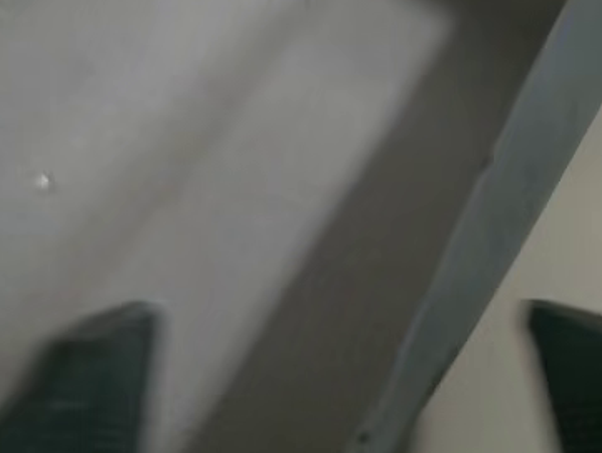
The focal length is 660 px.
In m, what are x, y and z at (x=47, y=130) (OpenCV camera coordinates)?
(-0.051, -0.019, 0.132)

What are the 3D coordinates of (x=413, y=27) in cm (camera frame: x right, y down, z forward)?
(2.5, -4.4, 14.8)

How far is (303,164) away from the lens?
0.133m

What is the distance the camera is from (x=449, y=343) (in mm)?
90

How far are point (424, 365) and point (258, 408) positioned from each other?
0.037 metres

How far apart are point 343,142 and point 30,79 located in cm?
6.6

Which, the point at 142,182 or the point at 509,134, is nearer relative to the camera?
the point at 509,134

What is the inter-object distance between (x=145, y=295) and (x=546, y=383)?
0.069 meters

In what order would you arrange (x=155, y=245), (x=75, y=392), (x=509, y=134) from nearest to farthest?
(x=75, y=392)
(x=509, y=134)
(x=155, y=245)

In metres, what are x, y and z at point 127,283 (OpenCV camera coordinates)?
(-0.032, 0.011, 0.120)

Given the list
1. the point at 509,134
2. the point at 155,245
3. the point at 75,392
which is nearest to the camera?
the point at 75,392

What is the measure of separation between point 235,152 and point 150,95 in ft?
0.073

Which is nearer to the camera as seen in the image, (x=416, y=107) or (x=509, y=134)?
(x=509, y=134)

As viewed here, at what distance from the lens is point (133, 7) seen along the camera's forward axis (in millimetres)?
146

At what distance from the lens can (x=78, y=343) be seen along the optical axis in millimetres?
89

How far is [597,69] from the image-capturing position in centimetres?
11.0

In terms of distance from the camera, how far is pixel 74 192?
0.127 meters

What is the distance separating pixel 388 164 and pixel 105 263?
59mm

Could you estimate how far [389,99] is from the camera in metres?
0.140

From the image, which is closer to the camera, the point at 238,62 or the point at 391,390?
the point at 391,390

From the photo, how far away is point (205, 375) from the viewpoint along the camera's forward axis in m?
0.113

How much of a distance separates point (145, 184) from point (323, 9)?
0.187 ft

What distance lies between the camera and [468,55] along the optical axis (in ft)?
0.475
